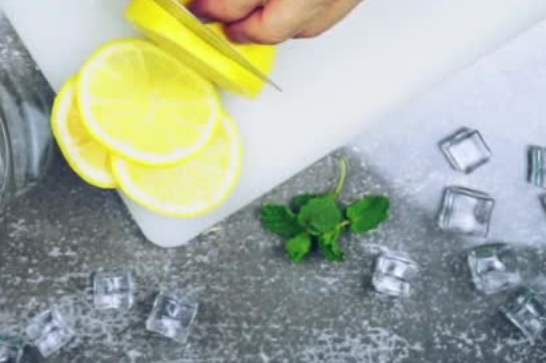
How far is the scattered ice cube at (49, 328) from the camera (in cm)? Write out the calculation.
Endpoints: (36, 314), (61, 348)
Actual size ~ 1.9 cm
Size in pixels = sqrt((61 - 36)**2 + (348 - 314)**2) = 42 px
Focal length ~ 1150 px
Distance from the camera = focal length * actual size / size in pixels = 1150 * 1.9 / 42 = 52.0 cm
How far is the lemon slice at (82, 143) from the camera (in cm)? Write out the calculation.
Endpoints: (68, 78), (114, 189)
Actual size ~ 5.1 cm
Size in pixels = sqrt((114 - 68)**2 + (189 - 78)**2) = 120 px
Distance from the camera = focal length * actual size / size in pixels = 1150 * 5.1 / 120 = 48.9 cm
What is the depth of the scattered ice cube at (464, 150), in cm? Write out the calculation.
Endpoints: (454, 131), (477, 168)
Actual size ~ 2.0 cm
Size in pixels = sqrt((477 - 454)**2 + (168 - 131)**2) = 44 px
Distance from the camera = focal length * actual size / size in pixels = 1150 * 2.0 / 44 = 52.3 cm
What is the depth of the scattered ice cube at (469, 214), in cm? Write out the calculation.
Endpoints: (439, 206), (491, 217)
Actual size ~ 2.4 cm
Size in pixels = sqrt((491 - 439)**2 + (217 - 206)**2) = 53 px
Distance from the camera = focal length * actual size / size in pixels = 1150 * 2.4 / 53 = 52.1 cm
